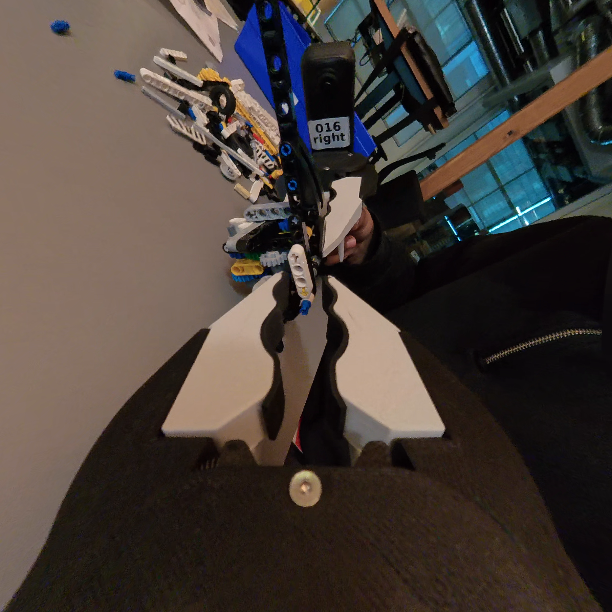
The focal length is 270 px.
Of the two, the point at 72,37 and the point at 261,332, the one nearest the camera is the point at 261,332.
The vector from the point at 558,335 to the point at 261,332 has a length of 10.6 inches.
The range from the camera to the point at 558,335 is 9.1 inches.
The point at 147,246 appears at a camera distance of 6.9 inches.
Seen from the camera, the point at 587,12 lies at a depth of 107.2 inches.
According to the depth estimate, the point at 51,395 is 4.4 inches from the camera.
